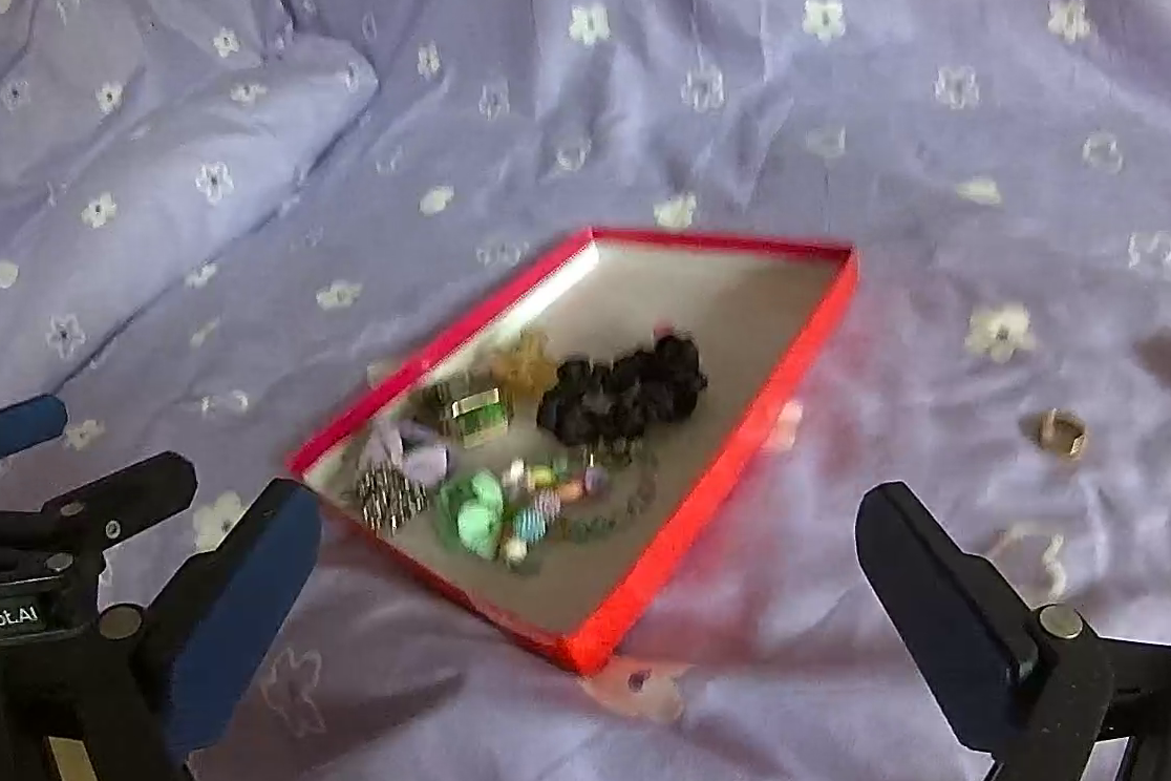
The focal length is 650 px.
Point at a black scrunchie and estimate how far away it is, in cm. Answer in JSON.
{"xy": [596, 403], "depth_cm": 32.6}
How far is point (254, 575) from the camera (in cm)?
8.0
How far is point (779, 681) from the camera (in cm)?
17.0
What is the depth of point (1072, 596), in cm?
16.2
